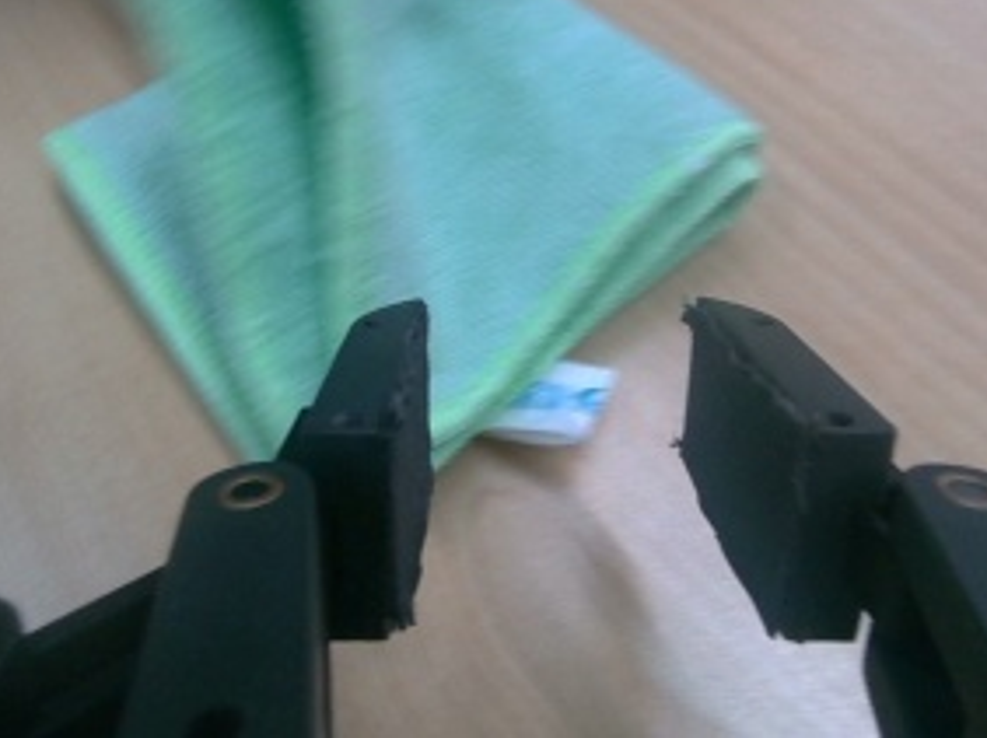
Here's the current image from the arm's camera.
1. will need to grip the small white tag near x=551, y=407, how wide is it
About 15 millimeters
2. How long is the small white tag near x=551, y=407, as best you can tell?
About 23 millimeters
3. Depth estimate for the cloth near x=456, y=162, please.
About 173 millimeters
